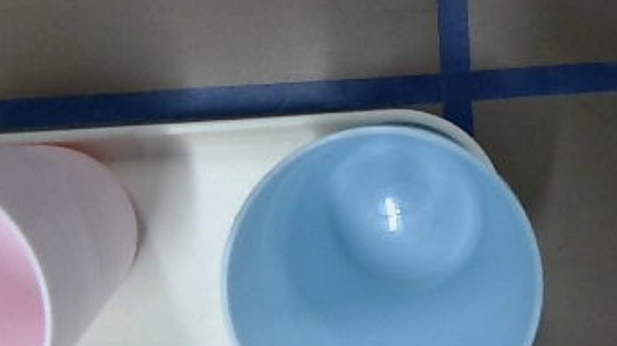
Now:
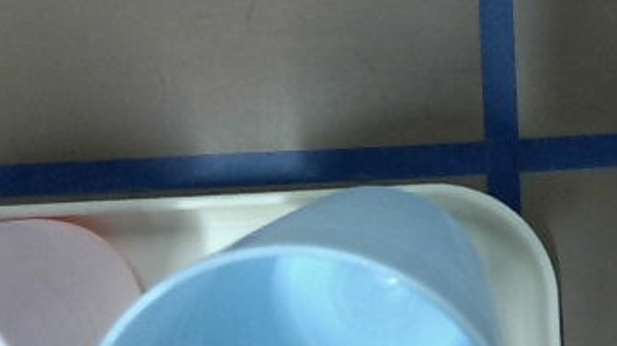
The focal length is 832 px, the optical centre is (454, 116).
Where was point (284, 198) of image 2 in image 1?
[265, 123]
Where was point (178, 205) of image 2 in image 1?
[168, 132]
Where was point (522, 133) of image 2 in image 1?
[474, 66]
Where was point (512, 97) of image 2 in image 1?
[465, 34]
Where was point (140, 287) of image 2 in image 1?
[134, 208]
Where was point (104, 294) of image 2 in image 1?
[104, 206]
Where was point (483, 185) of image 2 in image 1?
[441, 112]
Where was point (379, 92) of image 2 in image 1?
[347, 30]
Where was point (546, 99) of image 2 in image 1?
[495, 36]
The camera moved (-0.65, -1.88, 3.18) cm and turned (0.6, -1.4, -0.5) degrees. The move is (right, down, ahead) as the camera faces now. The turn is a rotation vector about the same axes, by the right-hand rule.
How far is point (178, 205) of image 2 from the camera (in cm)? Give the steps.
Match in image 1: (168, 132)
Lens distortion: small
With the camera's turn undone = (168, 132) rotated by (-0.6, 1.4, 0.5) degrees = (190, 138)
Shift in y = 138 - 205 = -67 px
Pixels from centre = 138 - 116 = 22 px
Depth = (focal length × move down - pixels from centre × move ahead) / shift = (832 × (-1.88) - 22 × 3.18) / (-67) = (-1564.16 - 69.96) / (-67) = -1634.12 / (-67) = 24.4 cm
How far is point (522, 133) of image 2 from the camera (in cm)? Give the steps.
Match in image 1: (474, 66)
Lens distortion: small
With the camera's turn undone = (474, 66) rotated by (-0.6, 1.4, 0.5) degrees = (495, 75)
Shift in y = 75 - 133 = -58 px
Pixels from centre = 75 - 116 = -41 px
Depth = (focal length × move down - pixels from centre × move ahead) / shift = (832 × (-1.88) - (-41) × 3.18) / (-58) = (-1564.16 - (-130.38)) / (-58) = -1433.78 / (-58) = 24.7 cm
